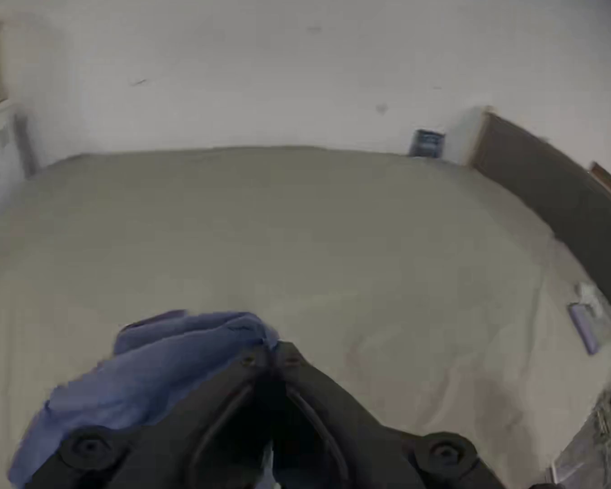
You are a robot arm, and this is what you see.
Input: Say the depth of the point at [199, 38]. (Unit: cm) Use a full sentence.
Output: In camera coordinates, the point at [199, 38] has a depth of 64.8 centimetres.
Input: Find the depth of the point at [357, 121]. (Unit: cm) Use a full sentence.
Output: The photo places the point at [357, 121] at a depth of 98.7 centimetres.
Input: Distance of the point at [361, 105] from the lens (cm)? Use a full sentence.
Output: Along the camera's viewing axis, the point at [361, 105] is 94.3 centimetres out.
